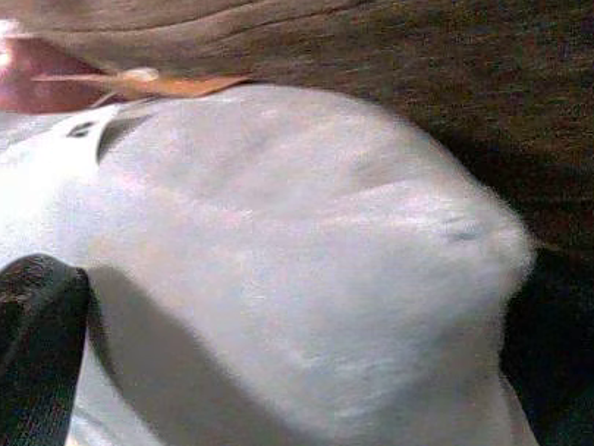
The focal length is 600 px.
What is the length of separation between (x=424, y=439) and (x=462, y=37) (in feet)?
0.207

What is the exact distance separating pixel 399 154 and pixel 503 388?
3.8cm

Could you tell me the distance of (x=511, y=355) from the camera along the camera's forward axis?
0.285 feet

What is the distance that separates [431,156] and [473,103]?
40 mm

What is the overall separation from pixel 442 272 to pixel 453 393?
0.79 inches

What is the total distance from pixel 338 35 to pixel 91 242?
0.060 m

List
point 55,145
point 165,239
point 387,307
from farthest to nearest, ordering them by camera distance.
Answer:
point 55,145
point 165,239
point 387,307

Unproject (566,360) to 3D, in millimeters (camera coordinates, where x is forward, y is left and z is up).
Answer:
(80, -35, -18)

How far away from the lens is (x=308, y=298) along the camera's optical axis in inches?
2.89

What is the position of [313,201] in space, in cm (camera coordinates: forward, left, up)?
(8.0, -0.2, 0.3)

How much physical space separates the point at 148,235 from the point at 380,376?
0.151ft

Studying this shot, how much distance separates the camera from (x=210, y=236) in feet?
0.286

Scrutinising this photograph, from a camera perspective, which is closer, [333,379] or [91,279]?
[333,379]

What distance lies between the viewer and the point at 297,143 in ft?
0.309

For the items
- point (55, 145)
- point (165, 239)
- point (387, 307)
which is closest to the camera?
point (387, 307)

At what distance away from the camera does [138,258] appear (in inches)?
3.87

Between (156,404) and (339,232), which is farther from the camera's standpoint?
(156,404)

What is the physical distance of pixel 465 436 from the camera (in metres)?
0.087

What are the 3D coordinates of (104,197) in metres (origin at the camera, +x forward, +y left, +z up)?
(0.110, 0.037, 0.005)

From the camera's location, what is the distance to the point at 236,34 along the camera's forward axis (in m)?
0.126

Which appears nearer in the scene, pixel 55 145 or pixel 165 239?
pixel 165 239

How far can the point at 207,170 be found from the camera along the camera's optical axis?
0.098 meters

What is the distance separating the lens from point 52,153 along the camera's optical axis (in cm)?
13.0
